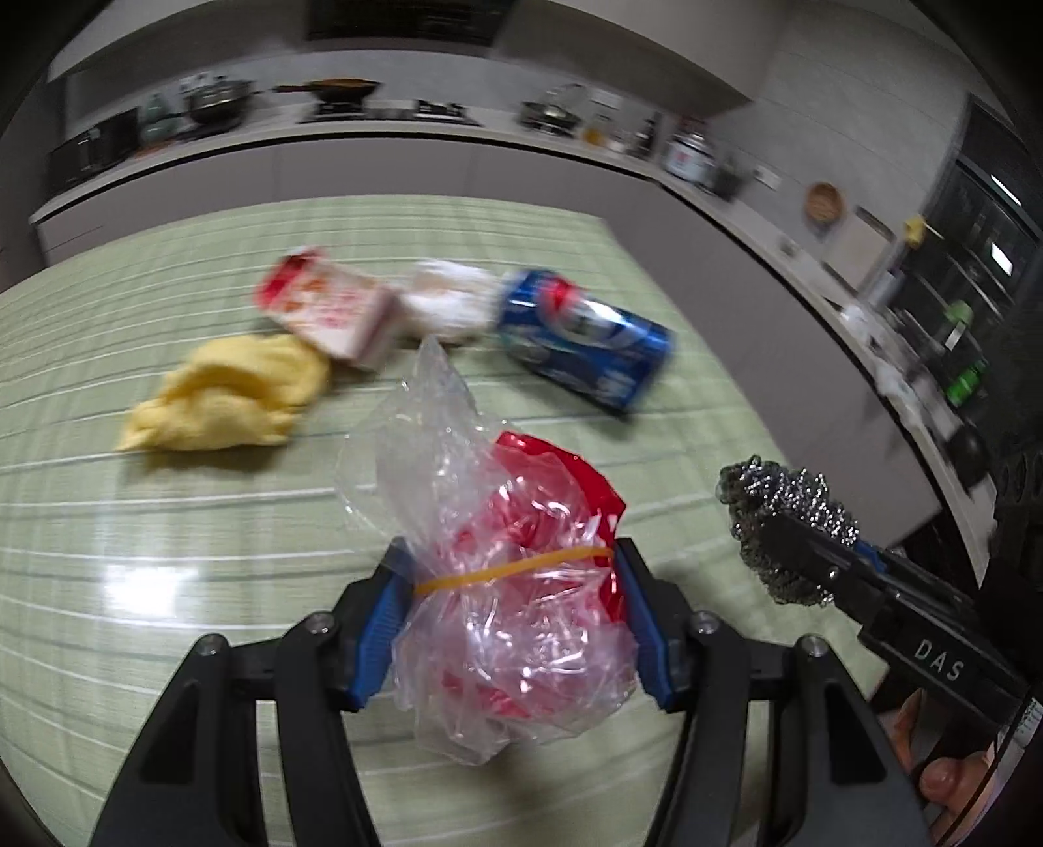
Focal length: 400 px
between the pink plastic wrapper at (530,654) and the blue Pepsi can at (588,345) which is further from camera
The blue Pepsi can

What is the longest measurement of the blue Pepsi can at (588,345) in inches?
4.1 in

